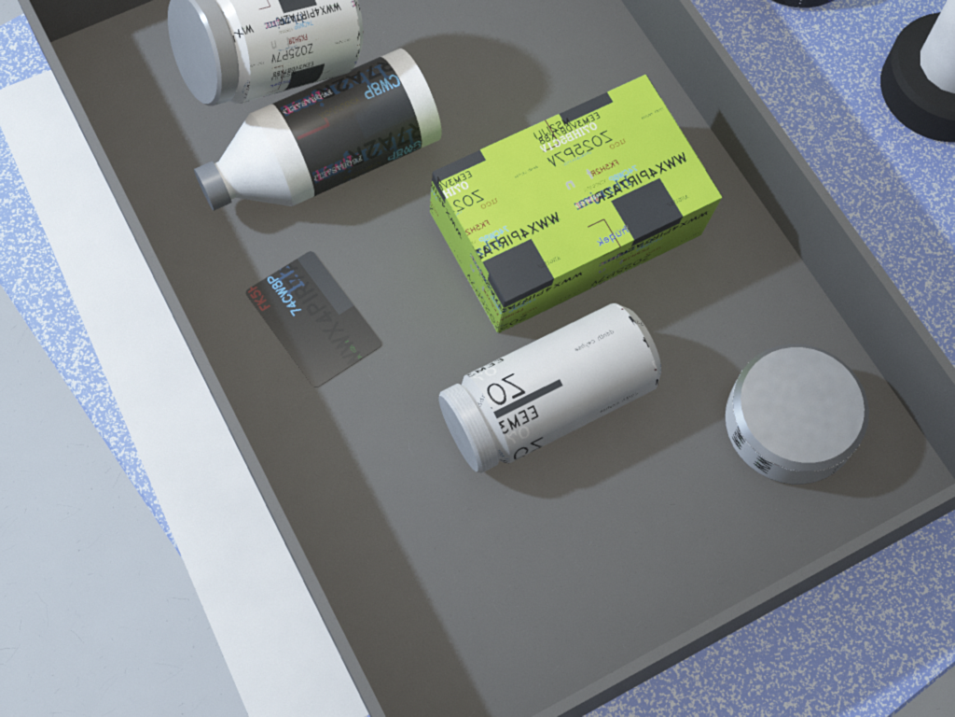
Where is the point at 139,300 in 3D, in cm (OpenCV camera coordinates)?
(-22.6, -3.9, 91.7)

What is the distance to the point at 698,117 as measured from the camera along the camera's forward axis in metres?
0.976

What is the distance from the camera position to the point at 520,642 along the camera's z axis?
2.723 ft

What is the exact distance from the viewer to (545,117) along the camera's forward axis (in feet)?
3.197

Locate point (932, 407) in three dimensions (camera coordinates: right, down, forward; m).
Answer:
(0.284, 0.031, 0.859)

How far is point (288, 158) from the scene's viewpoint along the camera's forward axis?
0.889m

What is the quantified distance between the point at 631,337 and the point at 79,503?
3.134 feet

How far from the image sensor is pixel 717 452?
87.9 centimetres

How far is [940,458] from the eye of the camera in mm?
879

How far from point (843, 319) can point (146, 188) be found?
0.482m

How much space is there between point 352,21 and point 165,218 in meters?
0.190

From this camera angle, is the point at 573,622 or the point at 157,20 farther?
the point at 157,20

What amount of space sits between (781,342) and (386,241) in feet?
0.897

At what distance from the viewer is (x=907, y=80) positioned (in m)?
0.953

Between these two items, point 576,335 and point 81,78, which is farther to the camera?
point 81,78

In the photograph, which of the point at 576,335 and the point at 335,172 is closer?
the point at 576,335

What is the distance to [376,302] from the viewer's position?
0.916 m
